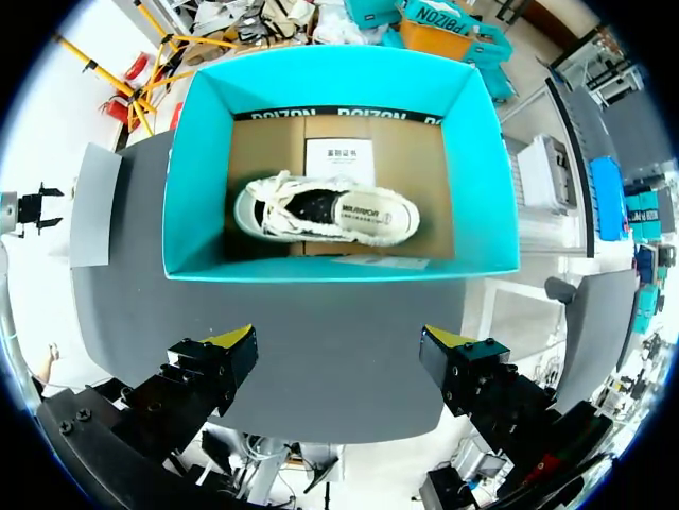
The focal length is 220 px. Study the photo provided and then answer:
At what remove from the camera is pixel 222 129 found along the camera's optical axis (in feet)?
0.97

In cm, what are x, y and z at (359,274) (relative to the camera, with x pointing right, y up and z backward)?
(1.6, -2.0, -20.5)

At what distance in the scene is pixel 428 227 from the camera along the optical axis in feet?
1.12

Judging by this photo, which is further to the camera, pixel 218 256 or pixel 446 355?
pixel 218 256

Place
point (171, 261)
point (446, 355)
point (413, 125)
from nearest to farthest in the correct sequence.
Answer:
point (446, 355), point (171, 261), point (413, 125)

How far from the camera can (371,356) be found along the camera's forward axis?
35.3 centimetres

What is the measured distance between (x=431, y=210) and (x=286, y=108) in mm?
296

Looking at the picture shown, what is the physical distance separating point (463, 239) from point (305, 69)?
1.126 ft

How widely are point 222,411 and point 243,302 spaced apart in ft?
1.00

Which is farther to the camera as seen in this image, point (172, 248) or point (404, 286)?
point (404, 286)

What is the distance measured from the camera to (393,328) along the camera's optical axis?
13.88 inches

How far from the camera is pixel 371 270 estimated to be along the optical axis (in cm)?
22.2

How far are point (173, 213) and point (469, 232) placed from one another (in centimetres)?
39.7

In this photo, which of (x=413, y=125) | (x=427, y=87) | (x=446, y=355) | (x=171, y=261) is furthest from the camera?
(x=413, y=125)

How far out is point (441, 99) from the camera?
0.891 ft

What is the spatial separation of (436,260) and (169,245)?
1.132 ft

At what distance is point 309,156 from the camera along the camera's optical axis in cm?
34.4

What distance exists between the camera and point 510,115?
881 millimetres

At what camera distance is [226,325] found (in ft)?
1.14

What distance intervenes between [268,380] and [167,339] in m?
0.24

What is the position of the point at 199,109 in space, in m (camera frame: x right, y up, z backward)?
(-0.198, 0.200, -0.220)

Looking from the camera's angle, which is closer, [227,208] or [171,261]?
[171,261]

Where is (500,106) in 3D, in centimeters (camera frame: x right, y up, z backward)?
(99.1, 90.8, -90.4)
